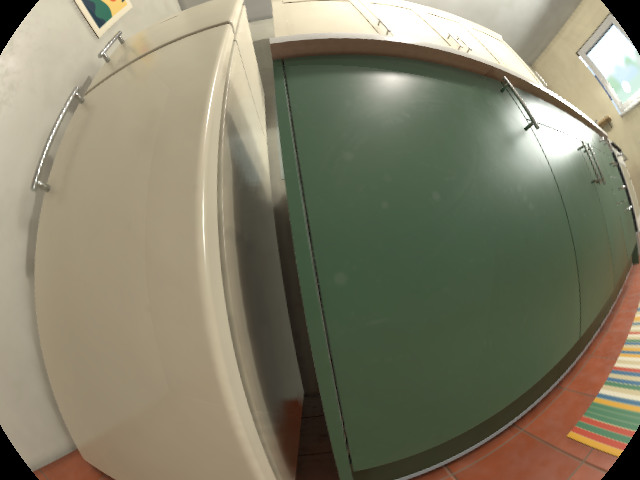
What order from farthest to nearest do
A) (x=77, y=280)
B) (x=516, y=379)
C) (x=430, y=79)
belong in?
(x=430, y=79) → (x=516, y=379) → (x=77, y=280)

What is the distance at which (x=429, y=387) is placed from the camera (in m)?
0.227

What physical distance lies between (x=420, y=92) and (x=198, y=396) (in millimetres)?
580

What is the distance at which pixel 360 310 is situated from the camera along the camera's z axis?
9.78 inches

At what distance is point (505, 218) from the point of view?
27.9cm

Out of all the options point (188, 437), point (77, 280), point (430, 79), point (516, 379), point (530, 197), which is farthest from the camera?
point (430, 79)

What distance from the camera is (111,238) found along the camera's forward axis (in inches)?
8.53

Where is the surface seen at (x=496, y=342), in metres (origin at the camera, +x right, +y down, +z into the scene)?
(0.269, 0.156, 0.238)

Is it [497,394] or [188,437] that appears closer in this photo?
[188,437]

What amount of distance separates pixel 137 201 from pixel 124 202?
30 millimetres

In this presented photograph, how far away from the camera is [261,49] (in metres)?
1.127

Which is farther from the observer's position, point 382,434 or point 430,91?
point 430,91

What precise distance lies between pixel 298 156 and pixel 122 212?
0.267 metres

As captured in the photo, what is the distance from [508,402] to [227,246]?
1.781 ft

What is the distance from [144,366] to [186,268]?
149mm

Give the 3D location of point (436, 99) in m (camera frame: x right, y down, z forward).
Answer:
(0.222, -0.267, 0.325)

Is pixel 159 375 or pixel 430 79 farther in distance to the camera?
pixel 430 79

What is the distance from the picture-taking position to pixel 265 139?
880 millimetres

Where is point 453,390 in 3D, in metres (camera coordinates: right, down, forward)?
(0.189, 0.213, 0.225)

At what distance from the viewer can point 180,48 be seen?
0.307m

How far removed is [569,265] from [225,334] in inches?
26.25

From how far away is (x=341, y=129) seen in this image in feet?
0.978

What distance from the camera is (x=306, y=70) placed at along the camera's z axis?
1.076ft
